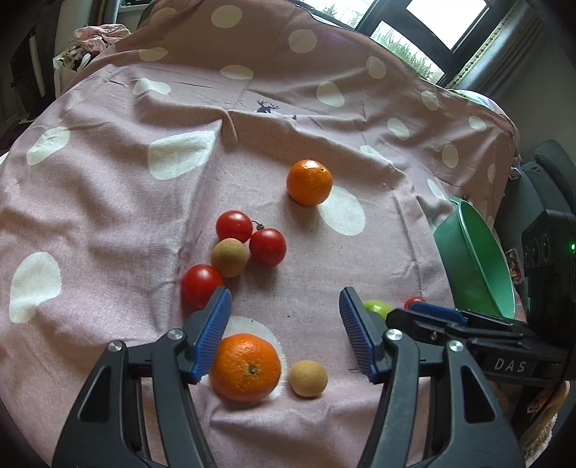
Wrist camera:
Give me the depth of the tan longan located at [308, 378]. Answer: 119 millimeters
How far is pixel [114, 336] from me, looking through this camera? Answer: 78 millimeters
Does pixel [241, 50] lie farther from the camera than pixel [145, 169]? Return a boolean. Answer: True
Check whether pixel [200, 315] lies at a greater depth than pixel [459, 235]. Return a boolean. Answer: False
What is the depth value of pixel [448, 261]? Answer: 221 millimeters
Tell me how far it is between pixel [114, 336] and pixel [256, 358]. Answer: 78 millimeters
Need depth of pixel [256, 358] from the camera. Answer: 104 millimeters
